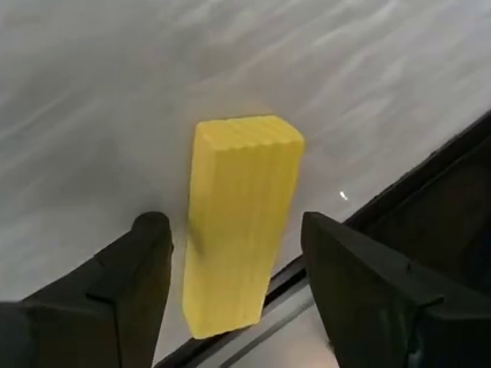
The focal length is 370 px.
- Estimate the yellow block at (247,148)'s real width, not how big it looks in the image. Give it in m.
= 0.025
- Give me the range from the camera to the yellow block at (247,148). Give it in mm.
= 83
